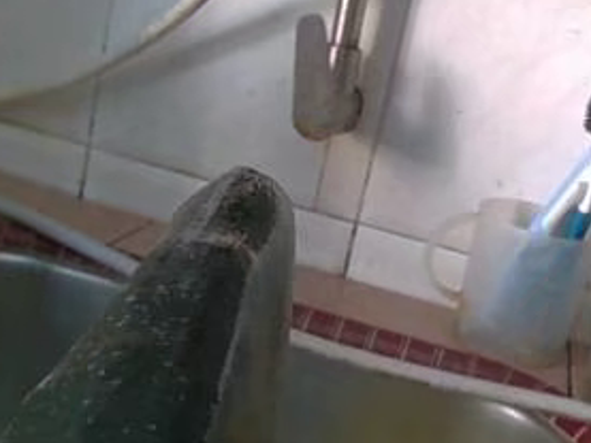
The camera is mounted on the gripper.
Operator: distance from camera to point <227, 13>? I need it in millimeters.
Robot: Its depth is about 540 millimeters.
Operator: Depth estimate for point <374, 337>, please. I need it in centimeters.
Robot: Point <374, 337> sits about 48.4 centimeters away.
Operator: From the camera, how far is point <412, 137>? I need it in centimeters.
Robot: That's 52.6 centimeters.
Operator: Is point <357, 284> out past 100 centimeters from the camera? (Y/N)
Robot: N
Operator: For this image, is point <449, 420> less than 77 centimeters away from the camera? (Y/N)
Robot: Y
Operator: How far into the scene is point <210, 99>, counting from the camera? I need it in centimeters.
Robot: It's 55.6 centimeters away.
